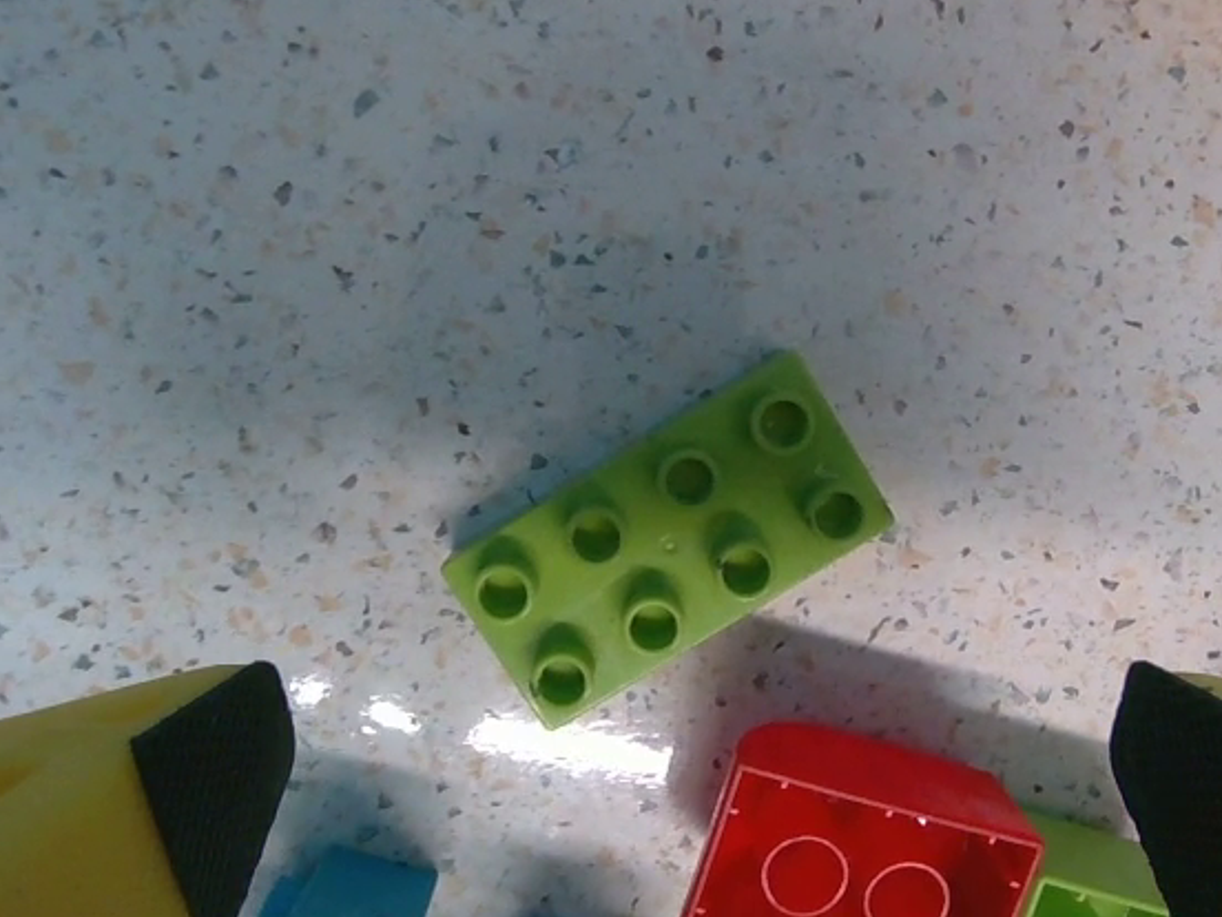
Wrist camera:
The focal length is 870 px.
**distance camera the desk at (426, 134)
I need it in millimeters. Digits only.**
132

**Tell me how wide the lime green brick at (669, 532) is. I need it in millimeters. Digits only.**
32

**Find the real distance, not the image one, between the lime green brick at (669, 532) and the desk at (426, 134). I need it in millimeters. Digits only.**
72

**Longest side of the lime green brick at (669, 532) — how long in millimeters? Digits only.**
63

**Where along the depth axis is the lime green brick at (669, 532), counting from the camera in millimeters? Digits only.**
131

